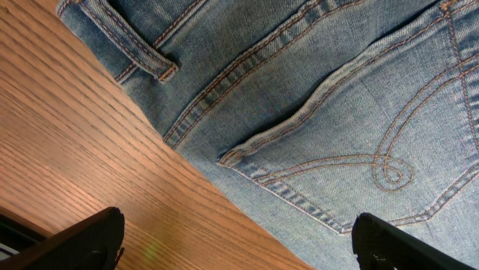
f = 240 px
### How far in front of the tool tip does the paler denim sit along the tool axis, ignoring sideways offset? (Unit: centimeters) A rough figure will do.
6

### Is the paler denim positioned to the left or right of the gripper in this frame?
right

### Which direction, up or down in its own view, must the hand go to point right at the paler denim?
up

